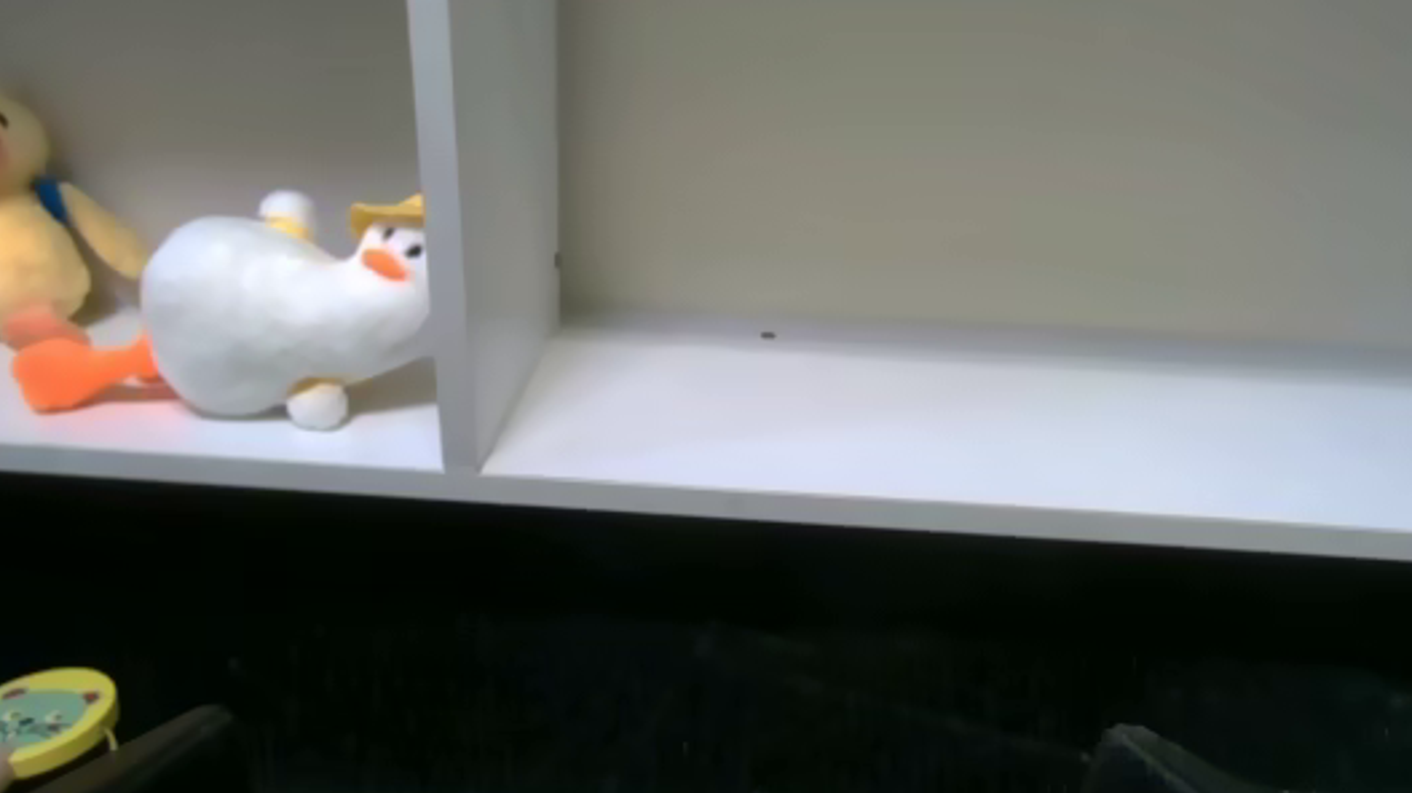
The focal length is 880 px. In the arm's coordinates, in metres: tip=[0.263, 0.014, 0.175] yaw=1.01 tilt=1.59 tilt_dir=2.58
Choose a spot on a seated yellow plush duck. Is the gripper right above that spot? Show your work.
Seated yellow plush duck: at (4, 274)
Spot straight below the gripper: below the image
Offset right in the image ~ -0.297 m
Offset up in the image ~ 0.296 m
Image right, in the arm's axes = (cos(yaw), sin(yaw)) = (cos(1.01), sin(1.01)) = (0.532, 0.847)
Image up, in the arm's axes = (-sin(yaw), cos(yaw)) = (-0.847, 0.532)
Move = offset right * image right + offset up * image up = -0.297 * (0.532, 0.847) + 0.296 * (-0.847, 0.532) = (-0.409, -0.094) m
New position = tip + move = (0.263, 0.014) + (-0.409, -0.094) = (-0.146, -0.080) m
Distance to move = sqrt((-0.409)**2 + (-0.094)**2) = 0.420 m
Lined up (within 0.02 m)? 0.420 >= 0.02, so no
